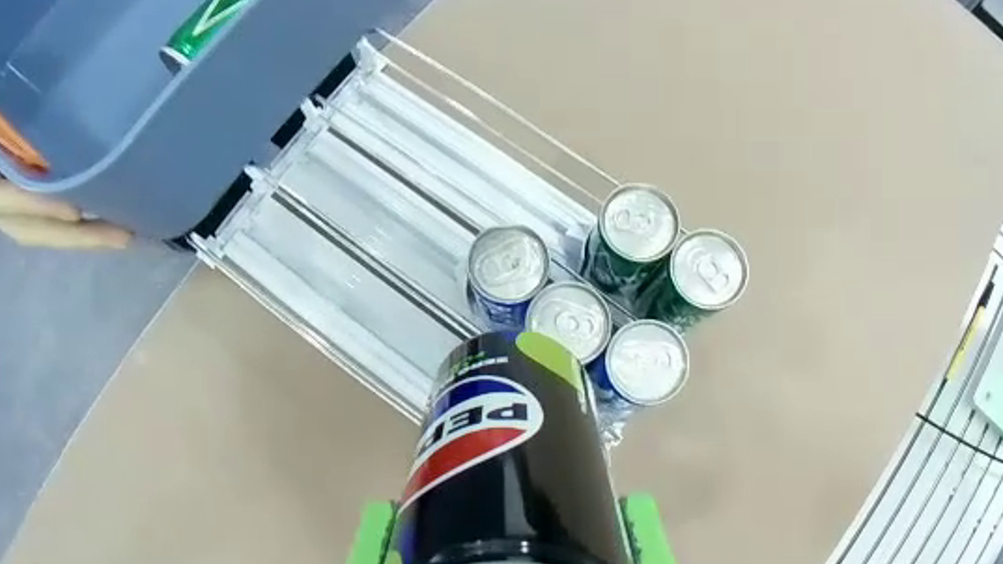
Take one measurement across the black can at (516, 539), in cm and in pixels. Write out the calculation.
Real size ≈ 4.5 cm
Endpoints: (396, 518), (632, 560)
Size in the image = √((632 - 396)² + (560 - 518)²) = 240 px
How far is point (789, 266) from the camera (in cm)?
55.6
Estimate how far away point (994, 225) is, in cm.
56.8
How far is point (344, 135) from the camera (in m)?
0.57
